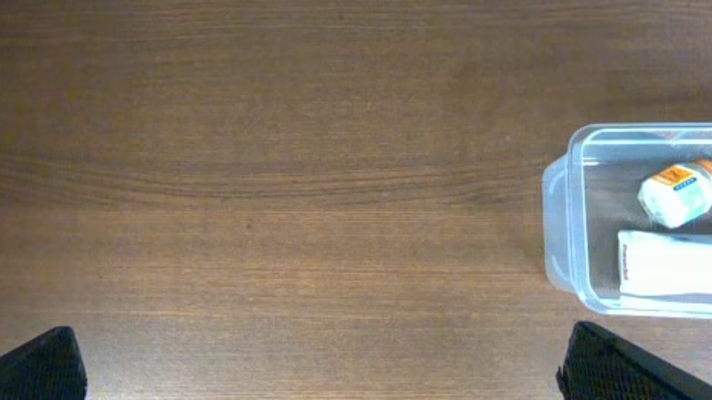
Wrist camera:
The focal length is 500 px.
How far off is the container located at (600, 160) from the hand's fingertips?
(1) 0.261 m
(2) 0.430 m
(2)
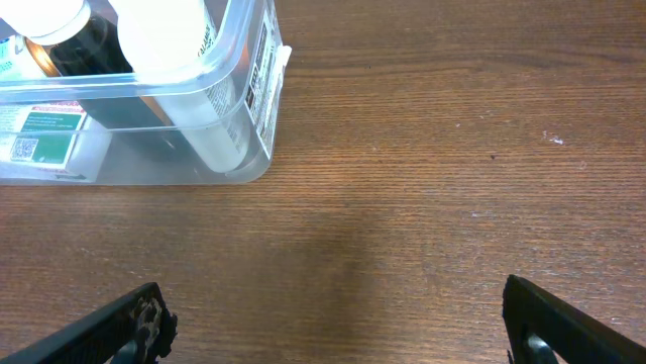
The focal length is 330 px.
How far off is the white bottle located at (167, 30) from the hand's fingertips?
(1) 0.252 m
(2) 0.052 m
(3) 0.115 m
(3)
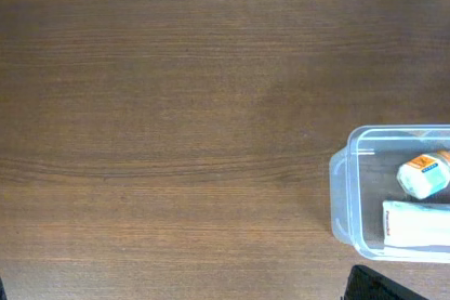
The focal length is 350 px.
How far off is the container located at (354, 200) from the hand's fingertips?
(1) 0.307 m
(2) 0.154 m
(1)
